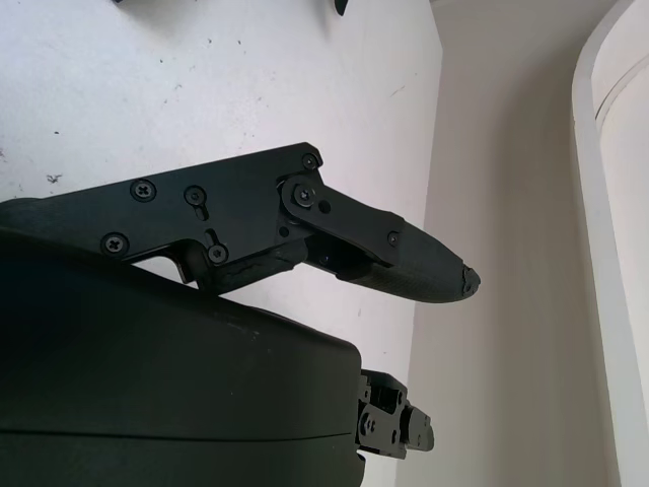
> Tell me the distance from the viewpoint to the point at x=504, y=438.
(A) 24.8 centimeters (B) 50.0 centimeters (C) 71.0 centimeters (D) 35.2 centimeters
C
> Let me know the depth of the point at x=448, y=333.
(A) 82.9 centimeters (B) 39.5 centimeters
A
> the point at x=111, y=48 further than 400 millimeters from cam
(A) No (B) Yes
A
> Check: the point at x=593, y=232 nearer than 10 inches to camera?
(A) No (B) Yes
A
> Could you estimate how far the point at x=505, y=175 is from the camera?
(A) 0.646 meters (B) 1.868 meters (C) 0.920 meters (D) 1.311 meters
C
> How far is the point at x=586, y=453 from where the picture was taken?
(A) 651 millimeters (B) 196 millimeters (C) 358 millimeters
A
